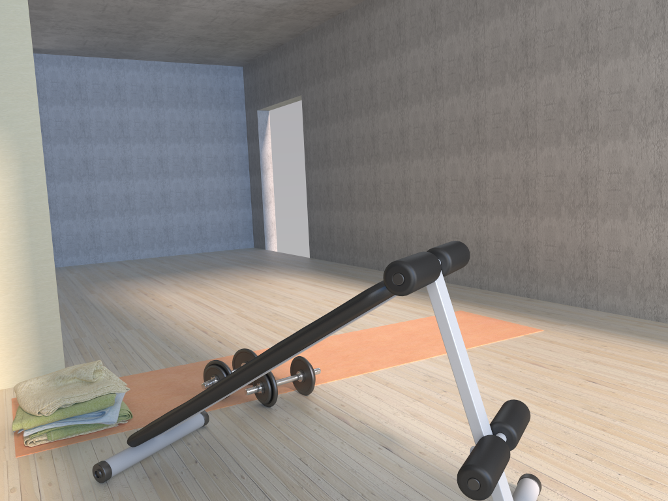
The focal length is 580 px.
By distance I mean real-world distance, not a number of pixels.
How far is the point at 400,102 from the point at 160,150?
4.16 metres

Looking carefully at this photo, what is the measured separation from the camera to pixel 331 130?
264 inches

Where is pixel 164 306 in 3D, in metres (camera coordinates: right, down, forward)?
(-1.38, 0.46, 4.71)

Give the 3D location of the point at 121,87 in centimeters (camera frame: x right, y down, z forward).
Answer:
(-293, -224, 795)

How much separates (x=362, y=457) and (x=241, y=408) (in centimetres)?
70

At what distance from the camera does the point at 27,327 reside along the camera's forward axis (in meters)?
2.88

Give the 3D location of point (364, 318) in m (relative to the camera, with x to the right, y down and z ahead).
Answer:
(0.21, 0.47, 3.99)

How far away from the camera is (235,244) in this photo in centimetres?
895

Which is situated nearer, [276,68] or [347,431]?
[347,431]

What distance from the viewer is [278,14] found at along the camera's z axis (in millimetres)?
6219

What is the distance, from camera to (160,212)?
8334 millimetres

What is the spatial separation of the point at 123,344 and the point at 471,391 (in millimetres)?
2721

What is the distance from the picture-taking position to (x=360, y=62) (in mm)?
6047

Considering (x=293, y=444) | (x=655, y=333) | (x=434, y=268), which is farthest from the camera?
(x=655, y=333)

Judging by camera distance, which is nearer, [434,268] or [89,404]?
[434,268]

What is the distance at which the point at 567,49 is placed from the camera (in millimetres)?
3895

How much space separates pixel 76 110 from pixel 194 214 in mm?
2095

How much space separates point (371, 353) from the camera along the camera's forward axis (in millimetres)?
3155

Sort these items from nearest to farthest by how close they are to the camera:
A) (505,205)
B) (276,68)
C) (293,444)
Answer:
(293,444) → (505,205) → (276,68)

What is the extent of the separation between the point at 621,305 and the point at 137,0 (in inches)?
197

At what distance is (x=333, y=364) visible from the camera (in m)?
2.98

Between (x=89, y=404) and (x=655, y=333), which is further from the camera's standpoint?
(x=655, y=333)

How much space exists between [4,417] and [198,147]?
21.3 ft
